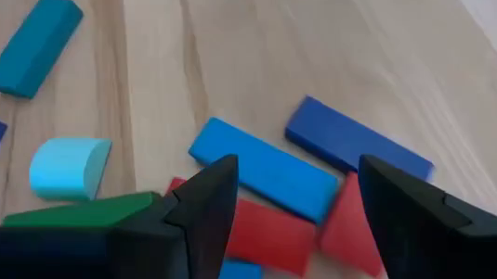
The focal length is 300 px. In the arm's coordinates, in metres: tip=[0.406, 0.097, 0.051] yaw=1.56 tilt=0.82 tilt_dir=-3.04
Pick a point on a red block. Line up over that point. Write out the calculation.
Red block: pixel (347, 243)
Spot straight below the gripper: (300, 189)
Gap right in the picture ≈ 0.020 m
Gap up in the picture ≈ -0.025 m
Picture right, in the arm's axes = (cos(yaw), sin(yaw)) = (cos(1.56), sin(1.56)) = (0.011, 1.000)
Picture up, in the arm's axes = (-sin(yaw), cos(yaw)) = (-1.000, 0.011)
Move = gap right · picture right + gap up · picture up = 0.020 · (0.011, 1.000) + (-0.025) · (-1.000, 0.011) = (0.025, 0.020) m
Goal = tip + move = (0.406, 0.097) + (0.025, 0.020) = (0.431, 0.117) m
Distance to move = √(0.025² + 0.020²) = 0.032 m
Lined up to begin with (within 0.02 m)? 0.032 ≥ 0.02, so no
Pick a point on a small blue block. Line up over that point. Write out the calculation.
Small blue block: pixel (21, 67)
Spot straight below the gripper: (300, 189)
Gap right in the picture ≈ -0.168 m
Gap up in the picture ≈ 0.074 m
Picture right, in the arm's axes = (cos(yaw), sin(yaw)) = (cos(1.56), sin(1.56)) = (0.011, 1.000)
Picture up, in the arm's axes = (-sin(yaw), cos(yaw)) = (-1.000, 0.011)
Move = gap right · picture right + gap up · picture up = -0.168 · (0.011, 1.000) + 0.074 · (-1.000, 0.011) = (-0.076, -0.167) m
Goal = tip + move = (0.406, 0.097) + (-0.076, -0.167) = (0.330, -0.070) m
Distance to move = √((-0.076)² + (-0.167)²) = 0.183 m
Lined up to begin with (within 0.02 m)? 0.183 ≥ 0.02, so no
